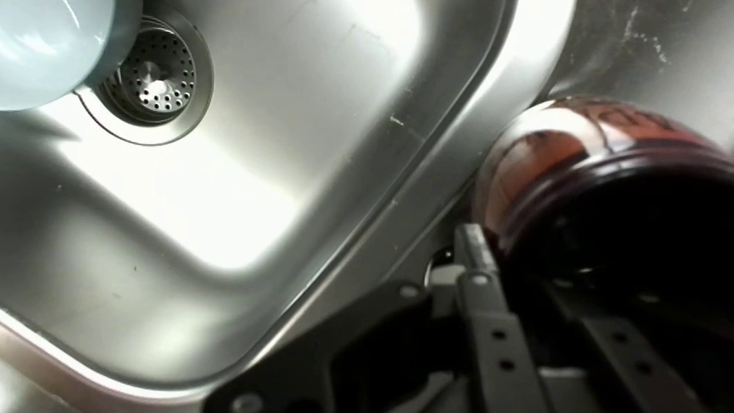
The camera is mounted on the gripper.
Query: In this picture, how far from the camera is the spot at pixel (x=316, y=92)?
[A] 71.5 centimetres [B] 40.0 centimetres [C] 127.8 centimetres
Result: B
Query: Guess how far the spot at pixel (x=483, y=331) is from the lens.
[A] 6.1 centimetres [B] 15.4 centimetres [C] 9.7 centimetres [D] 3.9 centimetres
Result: C
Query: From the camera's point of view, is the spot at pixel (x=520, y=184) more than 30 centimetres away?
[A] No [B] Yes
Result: A
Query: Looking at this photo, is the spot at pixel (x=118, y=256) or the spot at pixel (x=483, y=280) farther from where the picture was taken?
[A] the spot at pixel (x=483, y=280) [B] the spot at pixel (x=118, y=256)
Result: B
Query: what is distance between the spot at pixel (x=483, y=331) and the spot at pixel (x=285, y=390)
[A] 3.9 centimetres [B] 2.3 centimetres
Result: A
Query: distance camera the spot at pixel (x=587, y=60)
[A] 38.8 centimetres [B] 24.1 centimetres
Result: B
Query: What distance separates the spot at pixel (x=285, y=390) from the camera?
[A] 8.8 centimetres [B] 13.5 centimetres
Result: A
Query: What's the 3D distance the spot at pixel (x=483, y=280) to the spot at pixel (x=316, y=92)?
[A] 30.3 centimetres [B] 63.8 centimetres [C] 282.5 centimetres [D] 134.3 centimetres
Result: A
